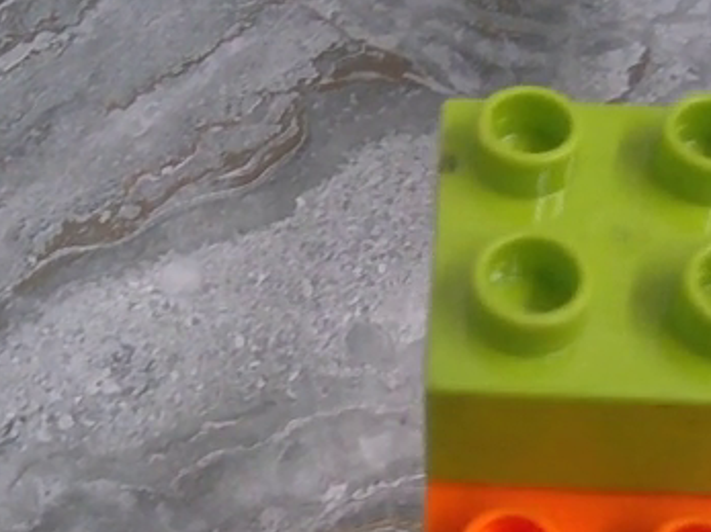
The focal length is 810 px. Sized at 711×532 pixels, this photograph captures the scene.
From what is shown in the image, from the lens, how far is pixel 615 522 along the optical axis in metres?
0.067

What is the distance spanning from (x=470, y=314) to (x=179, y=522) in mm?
140

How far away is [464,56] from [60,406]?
16.0 centimetres

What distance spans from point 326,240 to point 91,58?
0.110 meters

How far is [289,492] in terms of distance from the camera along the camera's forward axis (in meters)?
0.184

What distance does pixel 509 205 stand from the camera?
70 mm

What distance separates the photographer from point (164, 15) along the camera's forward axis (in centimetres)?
28.5

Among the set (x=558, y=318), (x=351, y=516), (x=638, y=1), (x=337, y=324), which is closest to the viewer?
(x=558, y=318)

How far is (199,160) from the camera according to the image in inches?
9.67

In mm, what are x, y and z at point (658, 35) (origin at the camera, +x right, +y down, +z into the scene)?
(100, -76, 263)

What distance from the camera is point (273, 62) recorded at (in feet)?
0.879

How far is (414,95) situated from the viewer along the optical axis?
255 mm

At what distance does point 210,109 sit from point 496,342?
21.1 cm

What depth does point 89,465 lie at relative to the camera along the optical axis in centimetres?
19.2

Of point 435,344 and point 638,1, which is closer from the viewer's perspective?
point 435,344

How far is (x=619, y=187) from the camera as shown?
0.231 feet

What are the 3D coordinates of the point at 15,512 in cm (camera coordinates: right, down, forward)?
(-7.8, 5.7, 18.6)

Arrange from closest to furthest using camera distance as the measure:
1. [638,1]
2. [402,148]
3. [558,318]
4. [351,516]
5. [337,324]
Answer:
1. [558,318]
2. [351,516]
3. [337,324]
4. [402,148]
5. [638,1]

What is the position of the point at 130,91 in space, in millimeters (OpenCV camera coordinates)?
(-70, -54, 265)

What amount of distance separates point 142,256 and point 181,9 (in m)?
0.103

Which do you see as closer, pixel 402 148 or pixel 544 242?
pixel 544 242

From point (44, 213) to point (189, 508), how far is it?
10.2 centimetres

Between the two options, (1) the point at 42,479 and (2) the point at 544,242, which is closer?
(2) the point at 544,242
